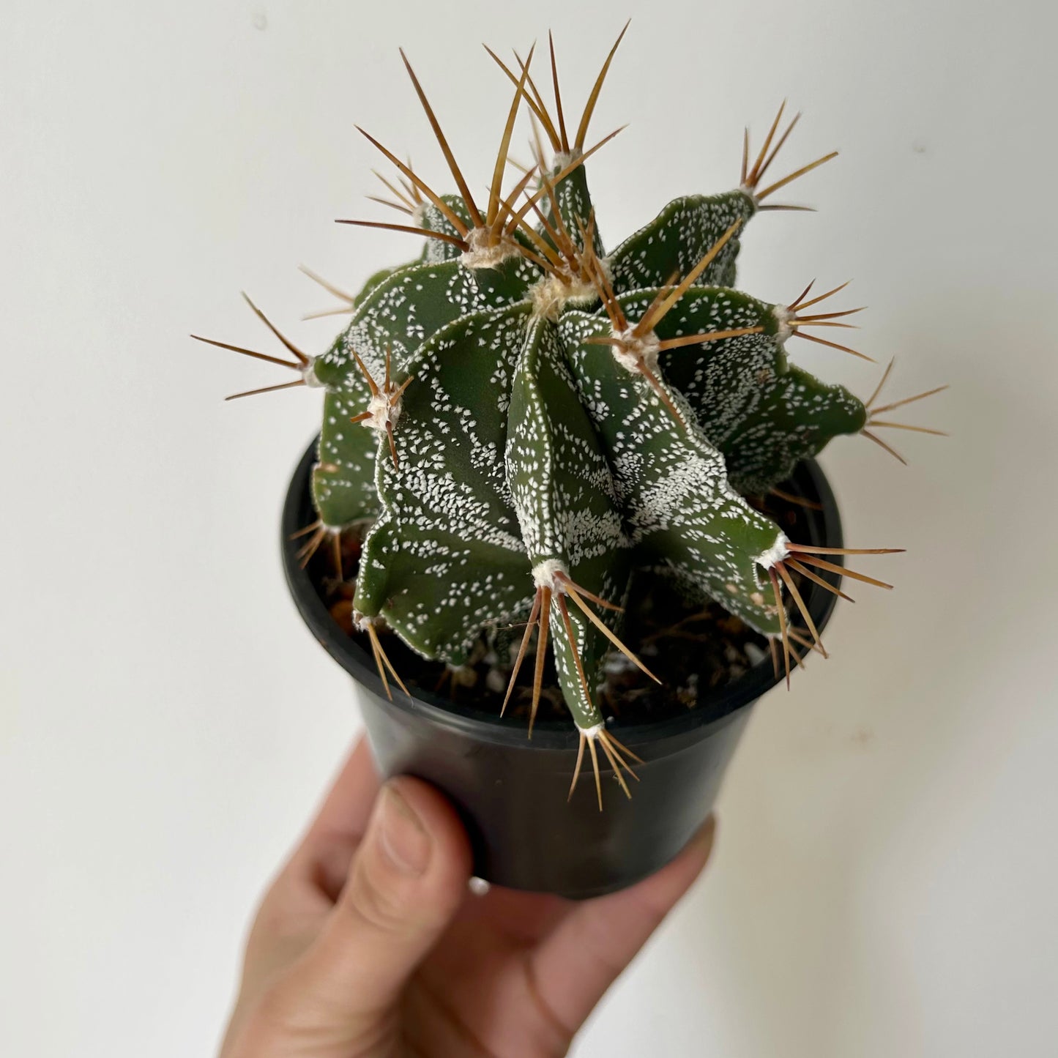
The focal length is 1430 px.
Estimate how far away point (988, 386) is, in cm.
33.6
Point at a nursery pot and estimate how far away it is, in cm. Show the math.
Position in the image: (544, 764)
Opposite edges: (366, 725), (725, 764)
Apparent size = √((725 − 366)² + (764 − 725)²) = 361 px
Real size ≈ 7.4 cm
Depth = focal length × real size / apparent size = 1430 × 7.4 / 361 = 29.3 cm
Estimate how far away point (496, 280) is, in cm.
25.1
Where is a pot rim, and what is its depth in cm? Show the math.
Position in the image: (542, 731)
Opposite edges: (313, 634), (821, 630)
Apparent size = √((821 − 313)² + (634 − 630)²) = 508 px
Real size ≈ 9.7 cm
Depth = focal length × real size / apparent size = 1430 × 9.7 / 508 = 27.3 cm
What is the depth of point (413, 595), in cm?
26.5
